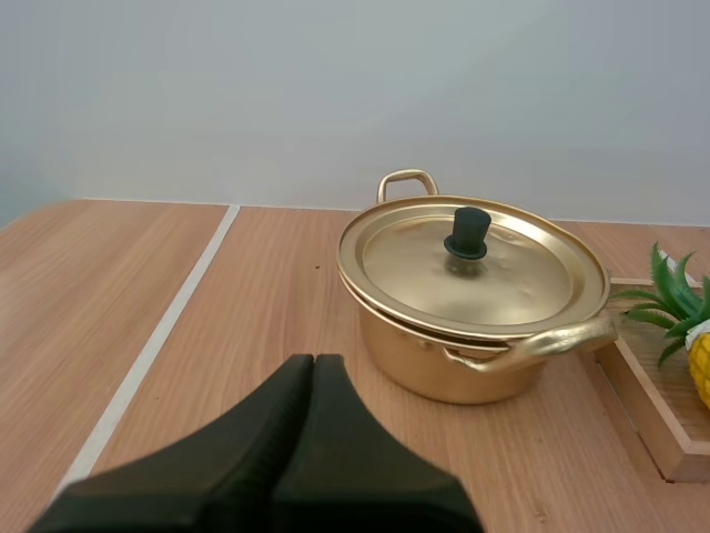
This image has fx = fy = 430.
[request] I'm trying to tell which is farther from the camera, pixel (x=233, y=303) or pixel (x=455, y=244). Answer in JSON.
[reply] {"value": "pixel (x=233, y=303)"}
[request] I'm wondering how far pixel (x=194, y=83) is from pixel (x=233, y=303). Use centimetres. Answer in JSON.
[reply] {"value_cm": 22.8}
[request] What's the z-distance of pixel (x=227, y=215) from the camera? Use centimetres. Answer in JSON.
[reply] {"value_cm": 47.0}
